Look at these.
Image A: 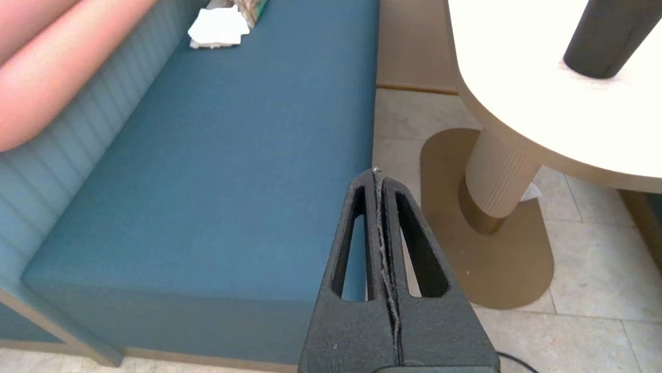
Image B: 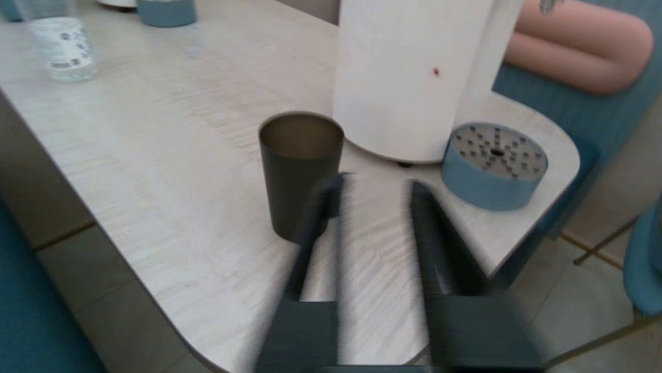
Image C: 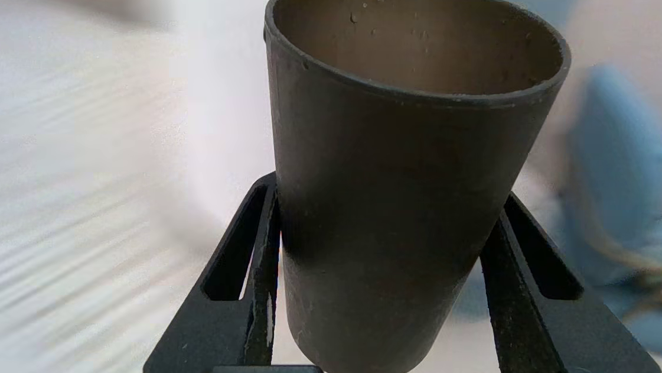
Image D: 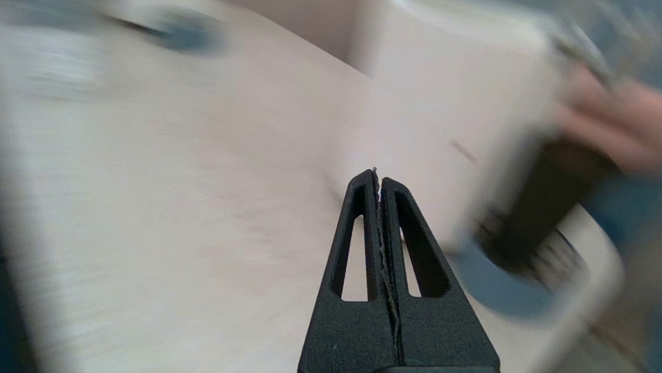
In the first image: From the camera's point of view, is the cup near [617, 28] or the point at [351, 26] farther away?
I'd go with the point at [351, 26].
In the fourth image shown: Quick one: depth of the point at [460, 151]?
35.6 cm.
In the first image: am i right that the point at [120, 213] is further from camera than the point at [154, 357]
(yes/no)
No
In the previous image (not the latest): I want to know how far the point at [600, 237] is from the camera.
Looks like 69.0 cm.
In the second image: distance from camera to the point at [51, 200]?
120.2 cm.
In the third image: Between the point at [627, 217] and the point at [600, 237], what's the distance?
Approximately 6.4 cm.
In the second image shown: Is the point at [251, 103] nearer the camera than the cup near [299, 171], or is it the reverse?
I'd say the cup near [299, 171].
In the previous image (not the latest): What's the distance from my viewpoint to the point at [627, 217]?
I'd say 64.2 cm.
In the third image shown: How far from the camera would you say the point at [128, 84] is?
Approximately 56.1 cm.
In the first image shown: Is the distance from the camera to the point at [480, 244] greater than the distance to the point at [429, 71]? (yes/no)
No
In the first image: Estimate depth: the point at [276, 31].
102.4 cm.
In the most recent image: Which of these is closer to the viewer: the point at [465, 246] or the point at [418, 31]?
The closer one is the point at [418, 31].
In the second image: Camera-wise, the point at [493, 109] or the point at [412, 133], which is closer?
The point at [412, 133] sits closer.
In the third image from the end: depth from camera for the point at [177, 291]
Roughly 35.5 cm.
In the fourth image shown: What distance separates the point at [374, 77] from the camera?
39.5 cm or so.
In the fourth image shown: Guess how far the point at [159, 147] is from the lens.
I'd say 53.8 cm.
